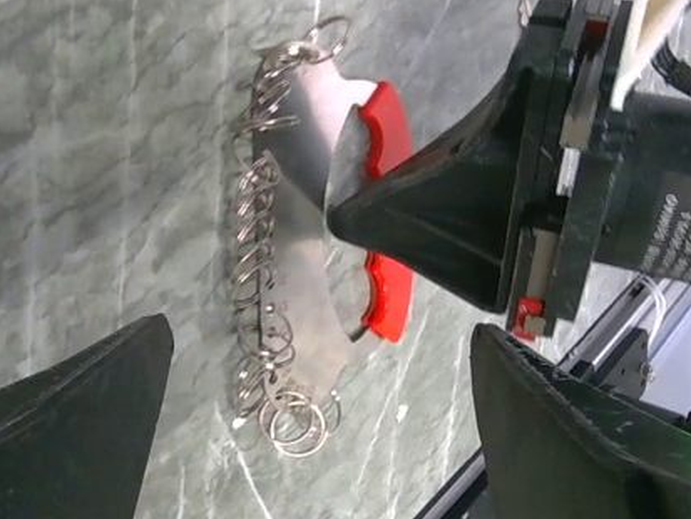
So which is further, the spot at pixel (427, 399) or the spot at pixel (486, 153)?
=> spot at pixel (427, 399)
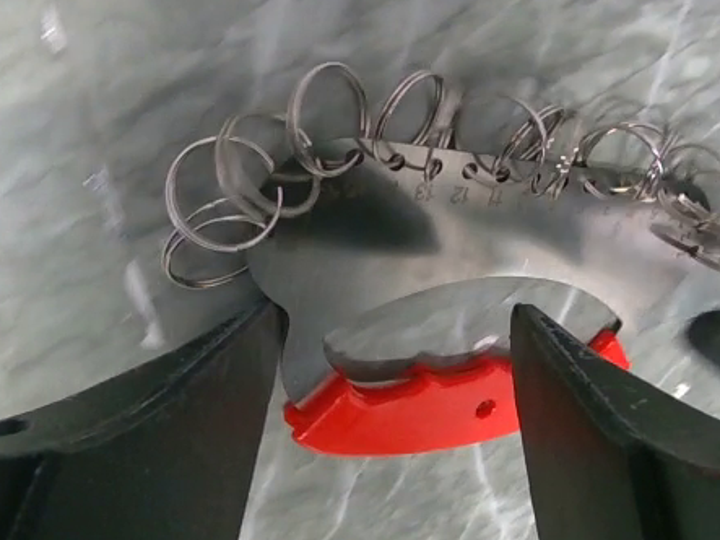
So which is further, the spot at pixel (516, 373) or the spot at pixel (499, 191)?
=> spot at pixel (499, 191)
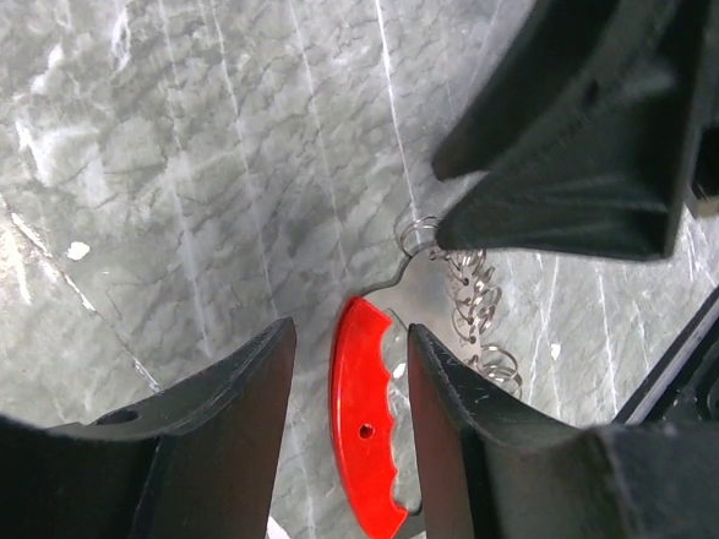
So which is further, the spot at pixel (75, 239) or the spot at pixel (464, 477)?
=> spot at pixel (75, 239)
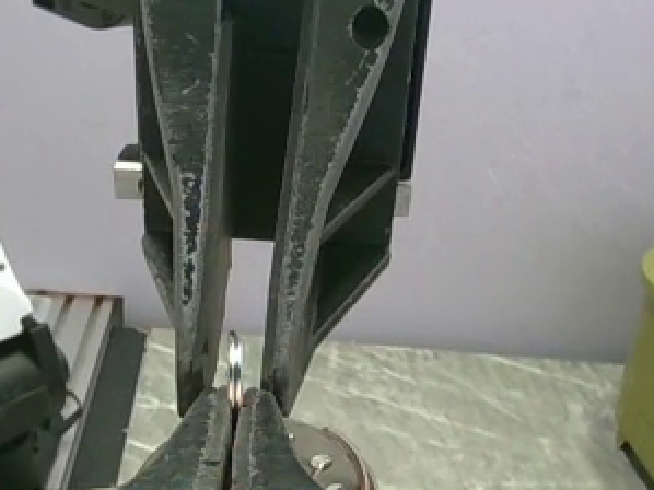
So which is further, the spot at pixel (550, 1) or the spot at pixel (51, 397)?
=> spot at pixel (550, 1)
